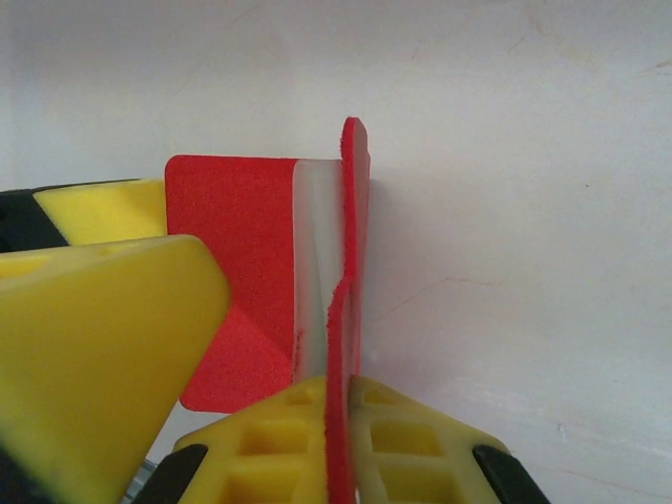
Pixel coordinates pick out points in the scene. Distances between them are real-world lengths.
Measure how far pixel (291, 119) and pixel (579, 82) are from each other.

Approximately 11.0 centimeters

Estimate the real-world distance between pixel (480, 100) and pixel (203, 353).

Approximately 12.6 centimeters

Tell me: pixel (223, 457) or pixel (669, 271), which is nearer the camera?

Pixel (223, 457)

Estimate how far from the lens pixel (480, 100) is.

Approximately 14.3 centimeters

